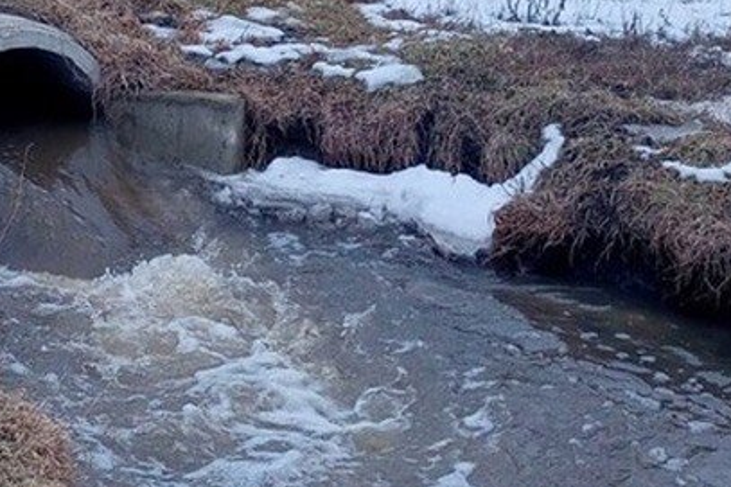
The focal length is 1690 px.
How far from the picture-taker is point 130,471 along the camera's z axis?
6.13 meters

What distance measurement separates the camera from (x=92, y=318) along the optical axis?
768 centimetres

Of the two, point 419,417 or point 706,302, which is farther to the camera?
point 706,302

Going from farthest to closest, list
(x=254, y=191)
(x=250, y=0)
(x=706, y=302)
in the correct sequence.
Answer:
(x=250, y=0), (x=254, y=191), (x=706, y=302)

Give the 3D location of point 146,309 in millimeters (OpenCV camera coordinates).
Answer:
(-1016, 311, 7827)

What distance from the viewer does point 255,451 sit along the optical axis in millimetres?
6390

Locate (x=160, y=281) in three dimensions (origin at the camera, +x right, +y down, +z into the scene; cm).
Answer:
(-100, 19, 821)

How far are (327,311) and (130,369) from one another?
1.24 metres

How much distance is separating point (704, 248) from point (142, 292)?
2.63 m

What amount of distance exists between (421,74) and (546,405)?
3344 mm

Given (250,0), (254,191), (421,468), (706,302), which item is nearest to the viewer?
(421,468)

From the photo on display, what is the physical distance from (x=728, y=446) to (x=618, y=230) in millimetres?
1868

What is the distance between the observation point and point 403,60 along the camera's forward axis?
33.6 feet

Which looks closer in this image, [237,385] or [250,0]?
[237,385]

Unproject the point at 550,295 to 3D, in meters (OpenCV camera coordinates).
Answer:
(0.89, 0.25, 8.39)

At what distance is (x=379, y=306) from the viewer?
319 inches

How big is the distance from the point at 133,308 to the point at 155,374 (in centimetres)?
89

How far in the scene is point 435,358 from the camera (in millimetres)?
7522

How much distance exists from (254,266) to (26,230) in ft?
4.22

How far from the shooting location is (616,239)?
8.47 meters

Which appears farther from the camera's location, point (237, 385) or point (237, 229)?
point (237, 229)

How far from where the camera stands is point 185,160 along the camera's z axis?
392 inches

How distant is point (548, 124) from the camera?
9.20m
